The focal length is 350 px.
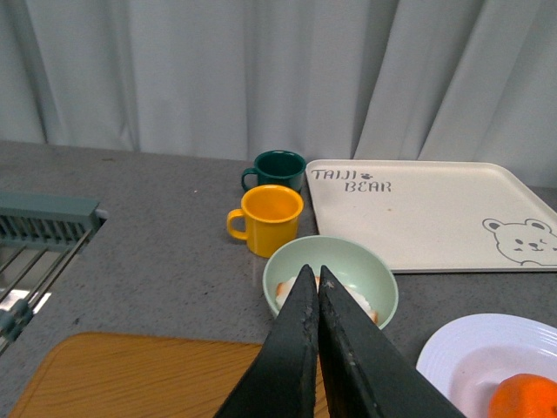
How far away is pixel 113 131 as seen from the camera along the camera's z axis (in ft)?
2.11

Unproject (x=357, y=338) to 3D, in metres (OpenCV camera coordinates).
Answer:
(0.016, 0.025, 0.070)

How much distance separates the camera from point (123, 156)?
0.65 meters

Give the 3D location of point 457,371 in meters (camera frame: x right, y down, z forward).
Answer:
(0.163, 0.143, 0.313)

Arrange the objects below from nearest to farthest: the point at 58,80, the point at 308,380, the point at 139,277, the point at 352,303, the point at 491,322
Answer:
the point at 308,380 → the point at 352,303 → the point at 491,322 → the point at 139,277 → the point at 58,80

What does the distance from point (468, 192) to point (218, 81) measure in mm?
462

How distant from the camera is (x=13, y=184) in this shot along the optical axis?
22.33 inches

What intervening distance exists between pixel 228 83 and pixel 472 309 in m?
0.48

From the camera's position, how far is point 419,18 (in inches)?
19.08

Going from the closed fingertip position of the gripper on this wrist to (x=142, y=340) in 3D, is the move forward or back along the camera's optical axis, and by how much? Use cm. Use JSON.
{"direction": "forward", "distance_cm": 23.3}

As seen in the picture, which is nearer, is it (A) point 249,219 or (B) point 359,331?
(B) point 359,331

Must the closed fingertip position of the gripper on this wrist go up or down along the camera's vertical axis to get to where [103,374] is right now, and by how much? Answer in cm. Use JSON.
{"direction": "down", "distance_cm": 12.1}

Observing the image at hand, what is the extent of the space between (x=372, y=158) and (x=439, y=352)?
15.49 inches

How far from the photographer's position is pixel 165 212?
51.8 cm

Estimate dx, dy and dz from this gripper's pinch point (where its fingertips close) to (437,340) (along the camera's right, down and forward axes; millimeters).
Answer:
(142, 99, 225)

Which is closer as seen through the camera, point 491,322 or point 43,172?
point 491,322

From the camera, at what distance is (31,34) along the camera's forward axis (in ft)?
1.84

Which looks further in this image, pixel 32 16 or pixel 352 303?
pixel 32 16

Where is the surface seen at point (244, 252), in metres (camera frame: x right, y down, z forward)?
(-0.044, 0.050, 0.456)

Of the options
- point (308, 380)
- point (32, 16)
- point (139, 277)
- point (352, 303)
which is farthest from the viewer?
point (32, 16)

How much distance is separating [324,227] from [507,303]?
9.54 inches

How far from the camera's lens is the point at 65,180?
0.58 m

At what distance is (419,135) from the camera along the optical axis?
2.024 ft

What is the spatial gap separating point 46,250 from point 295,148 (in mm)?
436

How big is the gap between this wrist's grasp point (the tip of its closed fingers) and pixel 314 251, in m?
0.30

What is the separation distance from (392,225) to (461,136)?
0.24 meters

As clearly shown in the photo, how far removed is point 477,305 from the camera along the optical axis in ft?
1.33
